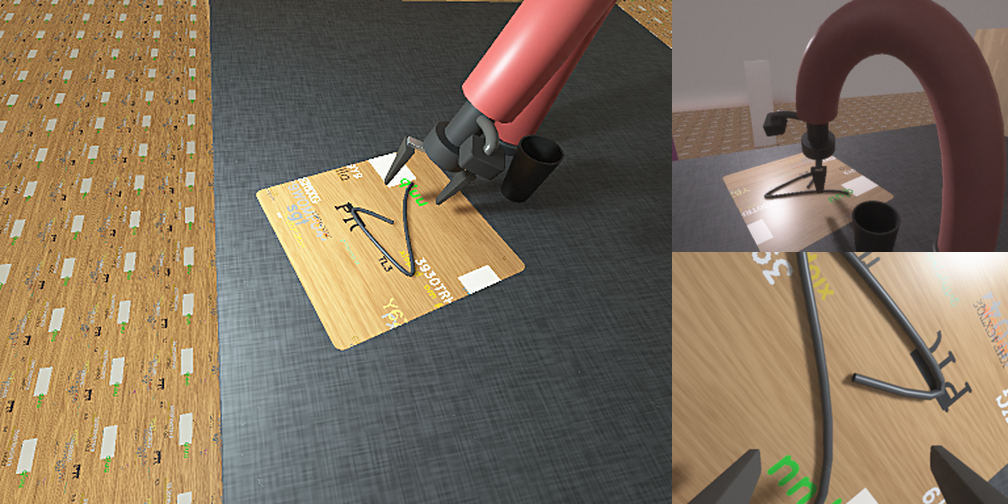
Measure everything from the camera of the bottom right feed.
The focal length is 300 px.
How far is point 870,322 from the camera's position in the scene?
0.18m

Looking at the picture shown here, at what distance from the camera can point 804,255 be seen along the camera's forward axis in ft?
0.51

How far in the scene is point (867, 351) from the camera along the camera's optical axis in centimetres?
18.7

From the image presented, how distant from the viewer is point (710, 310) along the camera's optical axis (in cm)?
15.5

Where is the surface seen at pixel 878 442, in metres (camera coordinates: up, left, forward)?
(-0.044, -0.027, 0.205)

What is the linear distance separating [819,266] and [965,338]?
4.49 inches

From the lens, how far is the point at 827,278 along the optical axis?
169 millimetres

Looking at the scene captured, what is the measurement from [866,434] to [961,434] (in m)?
0.08

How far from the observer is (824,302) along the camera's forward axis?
172 millimetres

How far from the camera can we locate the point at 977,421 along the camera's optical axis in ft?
0.74

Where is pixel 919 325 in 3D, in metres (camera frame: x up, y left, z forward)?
(0.035, -0.053, 0.194)

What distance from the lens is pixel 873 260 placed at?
0.573 feet

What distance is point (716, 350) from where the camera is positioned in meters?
0.16

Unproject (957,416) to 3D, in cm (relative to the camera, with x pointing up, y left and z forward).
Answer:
(-2.8, -8.7, 22.0)

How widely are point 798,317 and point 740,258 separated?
0.143 feet
